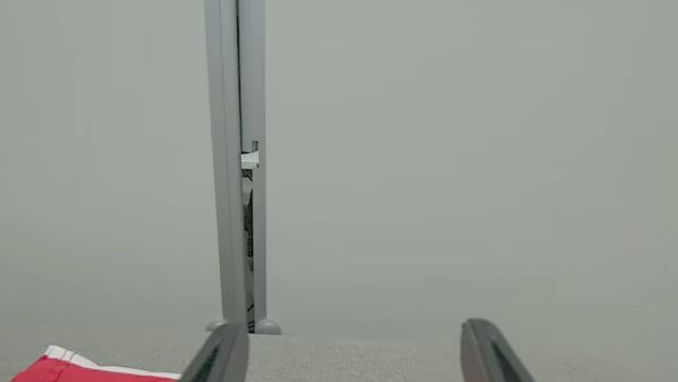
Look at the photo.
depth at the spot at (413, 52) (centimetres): 69
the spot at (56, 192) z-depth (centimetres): 71
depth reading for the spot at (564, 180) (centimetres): 72
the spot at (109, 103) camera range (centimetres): 69
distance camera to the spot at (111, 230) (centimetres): 73
